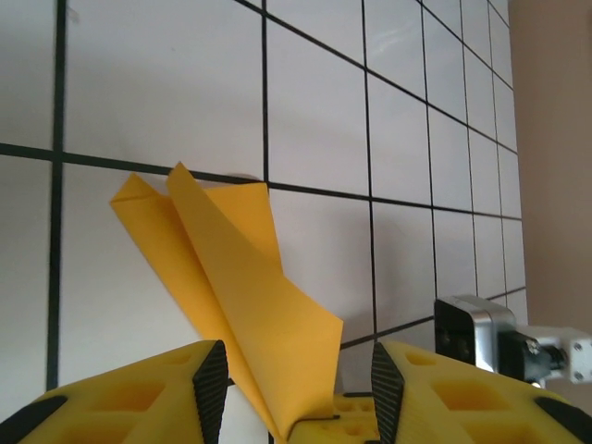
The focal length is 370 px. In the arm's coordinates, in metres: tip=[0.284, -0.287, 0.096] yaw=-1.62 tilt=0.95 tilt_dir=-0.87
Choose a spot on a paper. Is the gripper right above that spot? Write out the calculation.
Paper: at (240, 306)
Going straight down, the gripper lands at: (152, 322)
Gap right in the picture ≈ 0.030 m
Gap up in the picture ≈ 0.006 m
Picture right, in the arm's axes = (cos(yaw), sin(yaw)) = (cos(-1.62), sin(-1.62)) = (-0.049, -0.999)
Picture up, in the arm's axes = (-sin(yaw), cos(yaw)) = (0.999, -0.049)
Move = gap right × picture right + gap up × picture up = 0.030 × (-0.049, -0.999) + 0.006 × (0.999, -0.049) = (0.005, -0.030) m
Goal = tip + move = (0.284, -0.287) + (0.005, -0.030) = (0.289, -0.317) m
Distance to move = √(0.005² + (-0.030)²) = 0.030 m
Lined up (within 0.02 m)? 0.030 ≥ 0.02, so no
